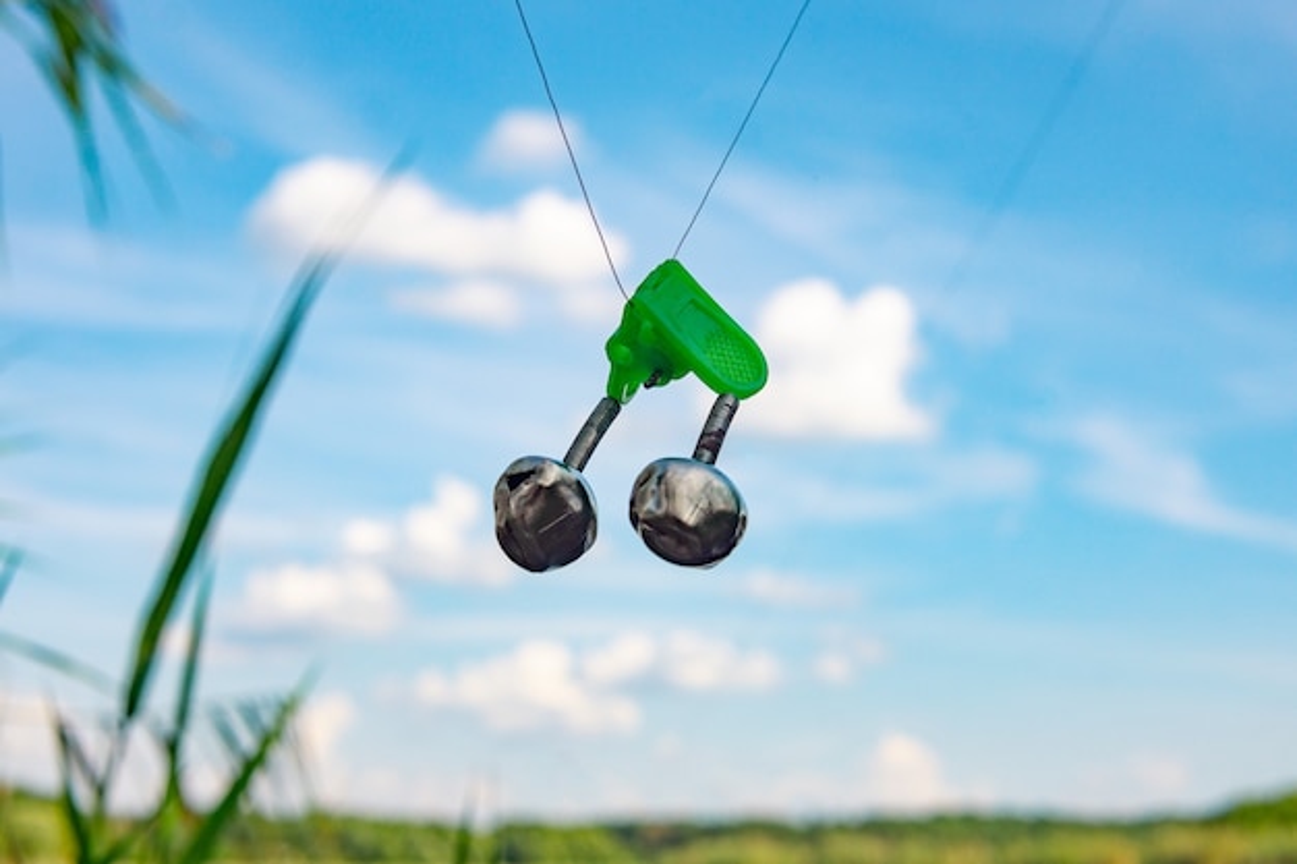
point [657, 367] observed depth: 50.9 cm
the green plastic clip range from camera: 49.7 cm
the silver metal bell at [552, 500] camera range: 48.3 cm
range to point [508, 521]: 48.7 cm
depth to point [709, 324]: 50.3 cm
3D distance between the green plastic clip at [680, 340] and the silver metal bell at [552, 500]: 4.2 cm
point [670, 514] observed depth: 47.5 cm
